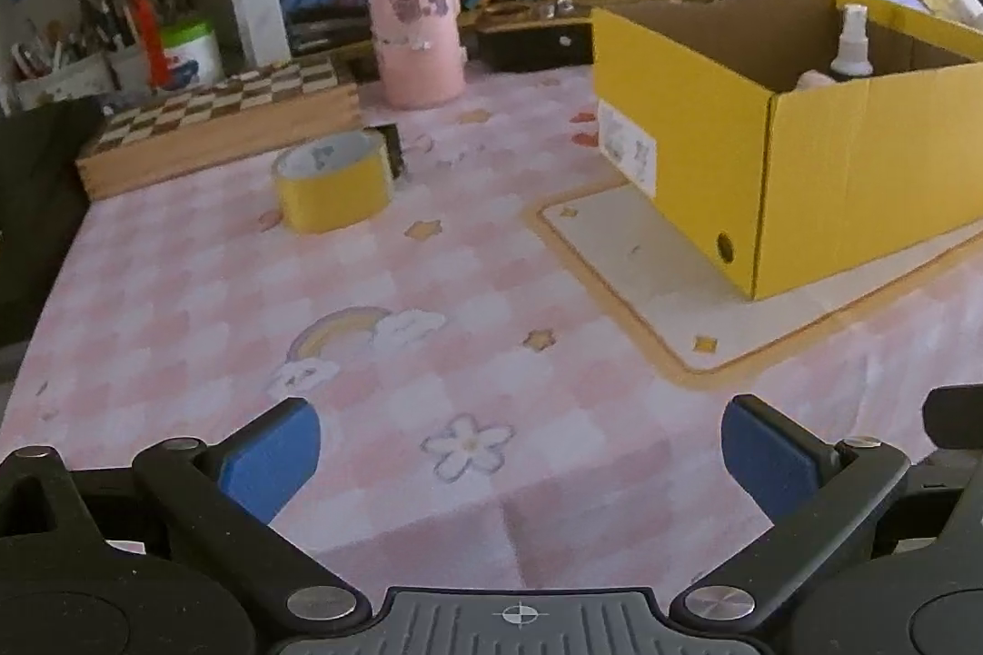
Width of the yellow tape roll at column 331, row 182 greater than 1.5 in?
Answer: yes
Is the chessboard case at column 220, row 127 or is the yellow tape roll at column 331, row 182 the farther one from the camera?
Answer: chessboard case
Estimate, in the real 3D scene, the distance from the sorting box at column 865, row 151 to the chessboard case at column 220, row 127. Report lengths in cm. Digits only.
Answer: 53.2
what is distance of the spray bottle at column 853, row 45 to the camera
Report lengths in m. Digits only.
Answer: 0.441
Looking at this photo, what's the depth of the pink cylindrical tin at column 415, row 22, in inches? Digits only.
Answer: 24.3
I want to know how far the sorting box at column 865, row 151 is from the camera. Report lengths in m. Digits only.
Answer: 0.326
